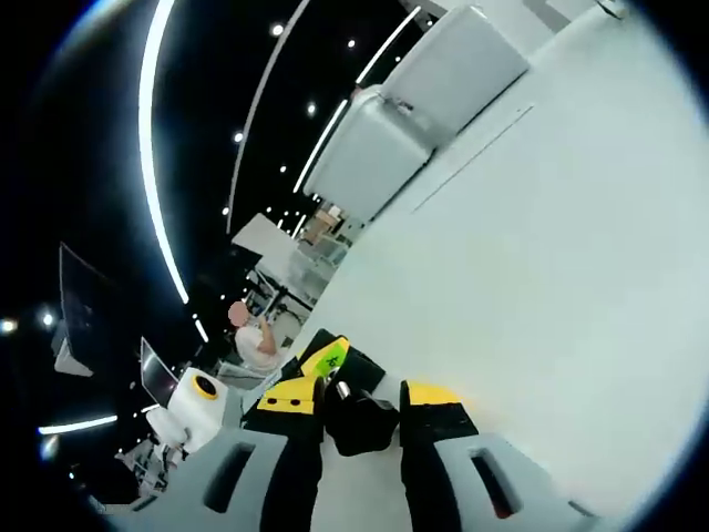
Operator: Using depth, how far is the knob at (x=357, y=419) from the person at (x=257, y=339)? Tell me briefly.
Robot: Around 160.0 cm.
Operator: Using depth, how far is the point at (x=306, y=422) from the point at (x=423, y=353)? Tell me briefly.
Robot: Around 10.6 cm.
Operator: Using depth, how far is the point at (x=551, y=354) from the point at (x=367, y=262)? Tell me briefly.
Robot: Around 43.2 cm.
Operator: Using depth, how far is the point at (x=506, y=186) from the point at (x=461, y=124)? Tell me briefly.
Robot: Around 49.5 cm.
Operator: Find the distance between the person at (x=257, y=339) and the camera. Tell me briefly.
Robot: 144.7 cm or so.
Operator: Can you tell how far the point at (x=506, y=186) is from the camera? Answer in a sentence.
Robot: It's about 18.2 cm away.
Operator: Compute the depth of the knob at (x=357, y=419) in camera coordinates. Tell me briefly.
Robot: 9.2 cm or so.
